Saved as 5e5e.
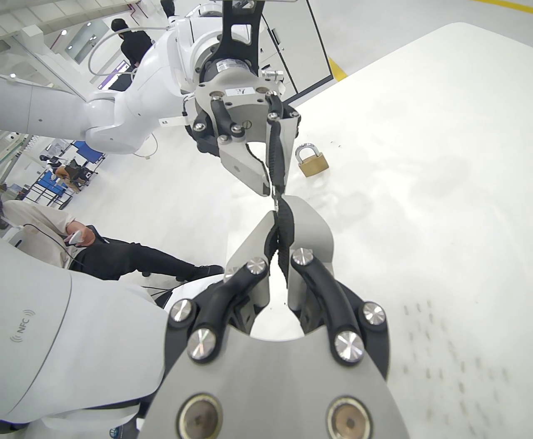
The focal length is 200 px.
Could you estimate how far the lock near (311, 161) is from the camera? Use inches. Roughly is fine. Maybe 13 inches.
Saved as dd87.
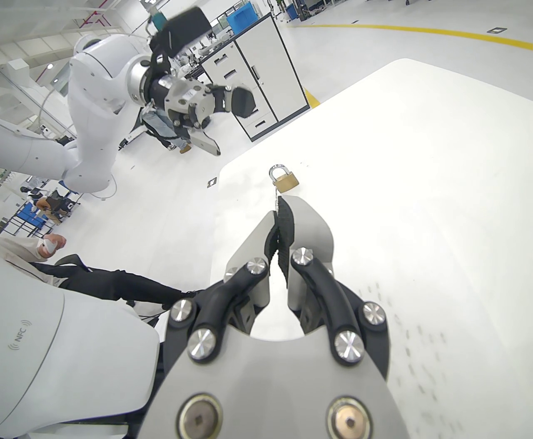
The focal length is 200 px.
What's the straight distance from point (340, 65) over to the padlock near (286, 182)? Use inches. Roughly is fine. Approximately 109 inches.
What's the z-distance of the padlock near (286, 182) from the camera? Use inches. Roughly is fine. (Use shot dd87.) Approximately 16 inches.
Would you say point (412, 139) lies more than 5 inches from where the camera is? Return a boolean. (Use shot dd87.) true
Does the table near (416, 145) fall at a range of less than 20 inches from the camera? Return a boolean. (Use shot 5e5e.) true
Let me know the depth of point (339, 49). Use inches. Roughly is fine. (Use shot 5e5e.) Roughly 87 inches from the viewpoint.
